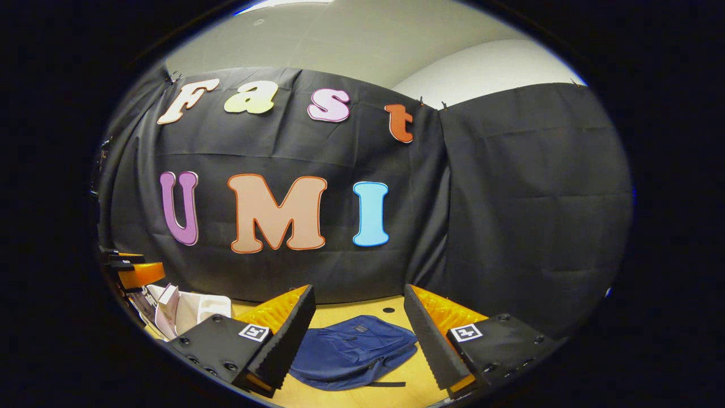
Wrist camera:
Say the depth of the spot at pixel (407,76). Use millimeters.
1526
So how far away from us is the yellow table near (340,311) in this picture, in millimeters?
662
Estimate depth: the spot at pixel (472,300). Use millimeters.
731
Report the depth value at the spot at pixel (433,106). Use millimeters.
1192
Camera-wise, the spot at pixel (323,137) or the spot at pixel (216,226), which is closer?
spot at pixel (216,226)
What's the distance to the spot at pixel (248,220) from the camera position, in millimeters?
532
